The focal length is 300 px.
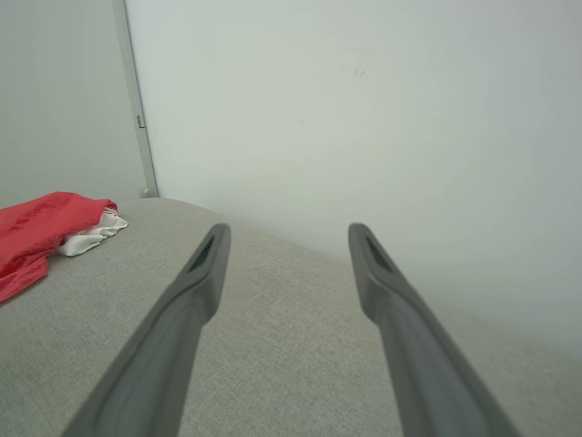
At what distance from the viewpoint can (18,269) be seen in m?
0.337

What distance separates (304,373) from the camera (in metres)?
0.253

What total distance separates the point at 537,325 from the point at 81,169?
3.389 feet

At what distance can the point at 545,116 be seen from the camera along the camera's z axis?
364 millimetres

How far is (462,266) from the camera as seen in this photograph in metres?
0.483

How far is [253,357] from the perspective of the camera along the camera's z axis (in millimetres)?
264

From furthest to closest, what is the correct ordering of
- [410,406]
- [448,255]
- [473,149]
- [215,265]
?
[448,255], [473,149], [215,265], [410,406]

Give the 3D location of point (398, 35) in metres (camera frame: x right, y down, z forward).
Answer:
(0.158, -0.270, 0.428)

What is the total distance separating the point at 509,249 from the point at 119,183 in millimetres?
950

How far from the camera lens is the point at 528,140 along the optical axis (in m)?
0.382

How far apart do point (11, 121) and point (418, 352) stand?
34.75 inches

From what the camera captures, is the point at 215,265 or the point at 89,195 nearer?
the point at 215,265

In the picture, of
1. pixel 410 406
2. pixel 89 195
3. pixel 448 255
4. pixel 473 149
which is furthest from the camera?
pixel 89 195

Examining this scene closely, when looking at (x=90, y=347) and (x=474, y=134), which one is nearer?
(x=90, y=347)

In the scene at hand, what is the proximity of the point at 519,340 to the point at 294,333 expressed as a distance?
0.797 feet

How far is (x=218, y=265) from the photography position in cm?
8.9

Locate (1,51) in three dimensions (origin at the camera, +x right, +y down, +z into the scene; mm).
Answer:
(-600, -346, 564)

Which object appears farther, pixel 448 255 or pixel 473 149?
pixel 448 255

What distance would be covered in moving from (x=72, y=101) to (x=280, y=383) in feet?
2.684

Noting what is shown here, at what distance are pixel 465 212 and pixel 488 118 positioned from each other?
13.8 centimetres

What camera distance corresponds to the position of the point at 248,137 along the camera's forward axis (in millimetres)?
659

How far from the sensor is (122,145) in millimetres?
837

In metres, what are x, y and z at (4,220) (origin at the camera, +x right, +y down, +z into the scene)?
(-0.397, 0.002, 0.388)
